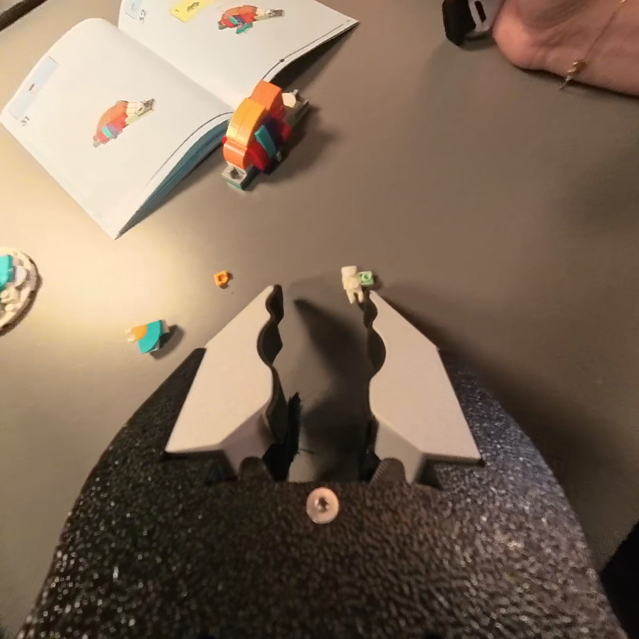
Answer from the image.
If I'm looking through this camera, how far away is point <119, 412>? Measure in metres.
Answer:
roughly 0.151 m
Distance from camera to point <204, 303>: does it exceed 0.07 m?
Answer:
yes
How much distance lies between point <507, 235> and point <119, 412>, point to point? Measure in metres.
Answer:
roughly 0.244 m
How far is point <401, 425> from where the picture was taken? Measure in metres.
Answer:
roughly 0.068 m
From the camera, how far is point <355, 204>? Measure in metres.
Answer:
roughly 0.171 m
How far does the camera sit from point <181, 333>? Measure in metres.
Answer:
roughly 0.160 m
